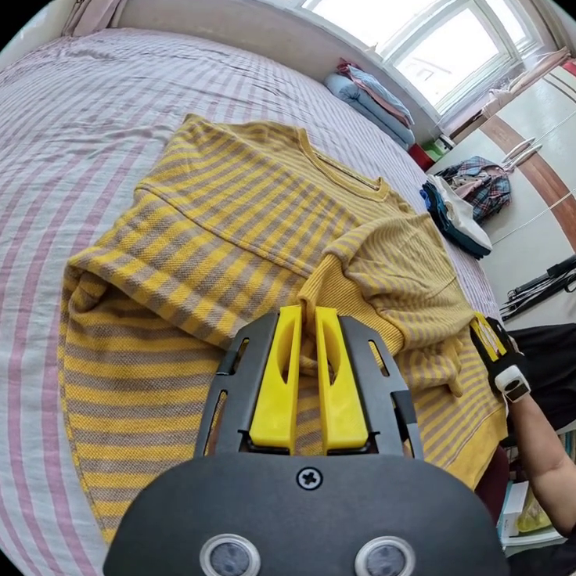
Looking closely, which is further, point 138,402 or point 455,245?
point 455,245

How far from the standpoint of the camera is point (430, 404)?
218 mm

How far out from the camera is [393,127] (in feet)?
3.581

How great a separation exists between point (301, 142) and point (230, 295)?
336mm

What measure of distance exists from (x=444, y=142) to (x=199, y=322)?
2.467 metres

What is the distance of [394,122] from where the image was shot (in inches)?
41.75

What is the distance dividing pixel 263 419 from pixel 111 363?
10.9 centimetres

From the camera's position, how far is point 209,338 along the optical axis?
0.439ft

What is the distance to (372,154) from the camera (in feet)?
2.039

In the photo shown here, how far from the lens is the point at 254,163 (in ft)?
0.843

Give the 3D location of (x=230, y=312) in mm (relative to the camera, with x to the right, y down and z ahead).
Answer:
(-40, 16, 148)

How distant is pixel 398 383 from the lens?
0.073 m

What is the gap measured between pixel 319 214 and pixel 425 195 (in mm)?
737

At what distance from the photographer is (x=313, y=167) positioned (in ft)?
1.120

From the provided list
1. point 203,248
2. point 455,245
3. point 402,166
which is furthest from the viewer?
point 402,166

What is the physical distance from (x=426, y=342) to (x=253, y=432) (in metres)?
0.224

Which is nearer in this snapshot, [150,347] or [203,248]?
[150,347]

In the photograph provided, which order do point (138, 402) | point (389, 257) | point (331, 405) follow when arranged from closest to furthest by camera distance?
point (331, 405) → point (138, 402) → point (389, 257)

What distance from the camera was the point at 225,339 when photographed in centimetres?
13.5

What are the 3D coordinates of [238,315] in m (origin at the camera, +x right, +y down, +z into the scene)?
(-0.035, 0.018, 0.152)

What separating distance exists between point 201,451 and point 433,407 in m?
0.289

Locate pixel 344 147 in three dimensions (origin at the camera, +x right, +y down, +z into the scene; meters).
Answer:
(0.142, -0.369, 0.503)
